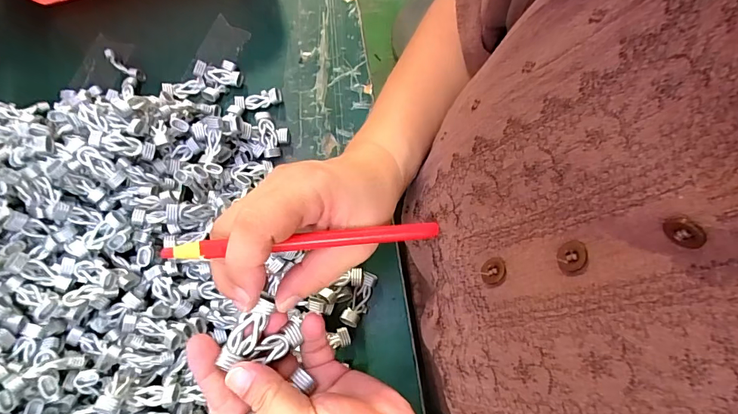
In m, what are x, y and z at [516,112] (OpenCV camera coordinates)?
(0.072, -0.046, 0.197)

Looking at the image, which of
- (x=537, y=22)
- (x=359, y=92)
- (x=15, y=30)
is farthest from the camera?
(x=15, y=30)

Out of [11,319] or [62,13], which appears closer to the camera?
[11,319]

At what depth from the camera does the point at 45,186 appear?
33.5cm

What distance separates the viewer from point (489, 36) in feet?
0.885

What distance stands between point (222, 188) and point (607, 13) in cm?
30.8

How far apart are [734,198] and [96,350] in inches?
15.75

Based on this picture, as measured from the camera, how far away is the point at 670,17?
6.00 inches

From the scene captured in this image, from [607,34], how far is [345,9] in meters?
0.311

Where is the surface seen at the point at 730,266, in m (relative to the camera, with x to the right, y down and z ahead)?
(0.119, 0.020, 0.132)

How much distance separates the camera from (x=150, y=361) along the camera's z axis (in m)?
0.313

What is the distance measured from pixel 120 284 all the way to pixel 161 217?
0.060m

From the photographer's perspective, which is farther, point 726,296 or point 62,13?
point 62,13

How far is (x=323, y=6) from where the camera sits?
1.387ft

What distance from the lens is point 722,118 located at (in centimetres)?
13.8

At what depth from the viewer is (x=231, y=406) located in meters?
0.212

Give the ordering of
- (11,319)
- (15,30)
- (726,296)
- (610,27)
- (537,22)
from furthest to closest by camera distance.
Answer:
(15,30), (11,319), (537,22), (610,27), (726,296)

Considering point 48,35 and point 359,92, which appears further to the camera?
point 48,35

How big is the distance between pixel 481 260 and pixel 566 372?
0.062m

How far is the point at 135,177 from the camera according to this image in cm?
34.4

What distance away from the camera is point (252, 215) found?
0.185 metres

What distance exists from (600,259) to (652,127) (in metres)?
0.055

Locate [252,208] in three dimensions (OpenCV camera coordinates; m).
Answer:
(-0.053, 0.001, 0.188)
